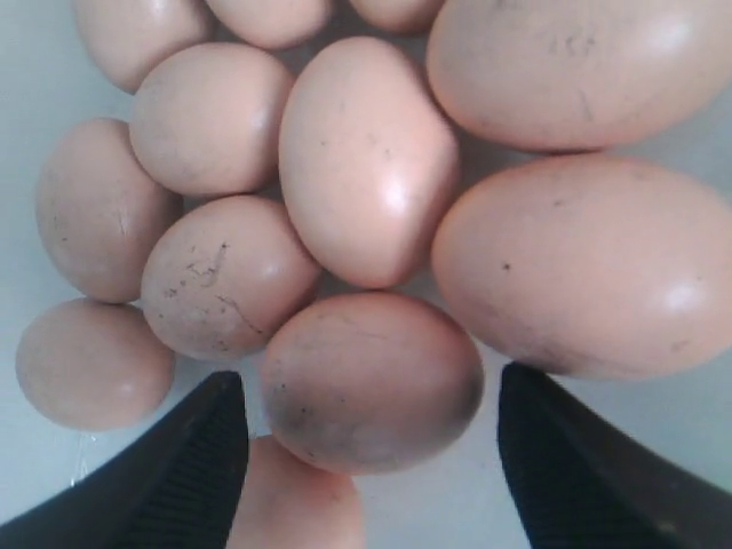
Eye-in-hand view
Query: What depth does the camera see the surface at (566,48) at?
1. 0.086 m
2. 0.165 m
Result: 1.
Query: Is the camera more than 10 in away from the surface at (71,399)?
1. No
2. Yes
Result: 1.
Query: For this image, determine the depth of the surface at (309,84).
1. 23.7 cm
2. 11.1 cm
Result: 2.
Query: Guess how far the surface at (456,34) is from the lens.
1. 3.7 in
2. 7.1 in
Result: 1.
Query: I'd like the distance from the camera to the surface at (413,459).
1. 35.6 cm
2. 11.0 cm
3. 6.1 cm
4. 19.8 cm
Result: 2.
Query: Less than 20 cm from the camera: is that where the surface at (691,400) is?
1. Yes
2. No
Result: 1.
